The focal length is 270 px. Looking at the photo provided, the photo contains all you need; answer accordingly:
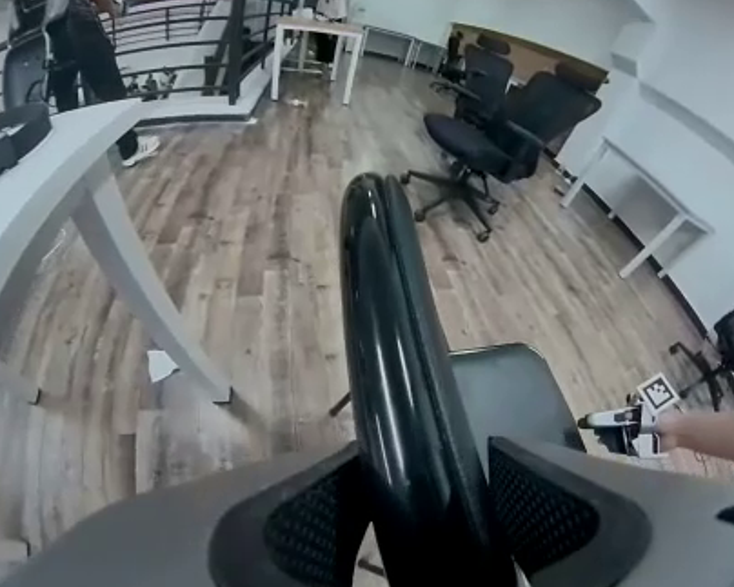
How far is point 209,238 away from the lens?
3.782ft

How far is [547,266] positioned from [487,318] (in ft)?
2.390

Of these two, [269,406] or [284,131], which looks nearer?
[269,406]

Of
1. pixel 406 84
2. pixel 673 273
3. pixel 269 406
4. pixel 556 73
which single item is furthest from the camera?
pixel 406 84

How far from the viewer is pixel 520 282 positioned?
132.0 centimetres

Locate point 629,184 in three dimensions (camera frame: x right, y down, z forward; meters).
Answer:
(2.817, -1.317, 2.078)

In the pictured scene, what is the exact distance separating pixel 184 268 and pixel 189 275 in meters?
0.050

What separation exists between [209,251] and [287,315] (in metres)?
0.470

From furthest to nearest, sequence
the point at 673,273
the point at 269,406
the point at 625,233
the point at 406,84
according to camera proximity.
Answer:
the point at 406,84 → the point at 625,233 → the point at 673,273 → the point at 269,406

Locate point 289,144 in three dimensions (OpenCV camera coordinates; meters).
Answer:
(-0.552, -1.009, 1.789)

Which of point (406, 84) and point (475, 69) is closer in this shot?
point (475, 69)

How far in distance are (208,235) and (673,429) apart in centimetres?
162.9

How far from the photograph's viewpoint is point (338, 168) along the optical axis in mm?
1679

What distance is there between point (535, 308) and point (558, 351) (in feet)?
0.856

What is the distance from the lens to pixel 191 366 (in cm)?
57.2

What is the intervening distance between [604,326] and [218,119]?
3.045 meters

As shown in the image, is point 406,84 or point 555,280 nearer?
point 555,280

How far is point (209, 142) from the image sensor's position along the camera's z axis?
169.5cm

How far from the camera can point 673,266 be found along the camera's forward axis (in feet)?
5.384

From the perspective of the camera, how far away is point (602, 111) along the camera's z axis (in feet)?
7.066

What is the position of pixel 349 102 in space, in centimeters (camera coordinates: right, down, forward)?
(-25.0, -197.0, 259.7)

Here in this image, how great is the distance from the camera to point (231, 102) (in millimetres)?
1901

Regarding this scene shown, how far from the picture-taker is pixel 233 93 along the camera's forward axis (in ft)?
6.108
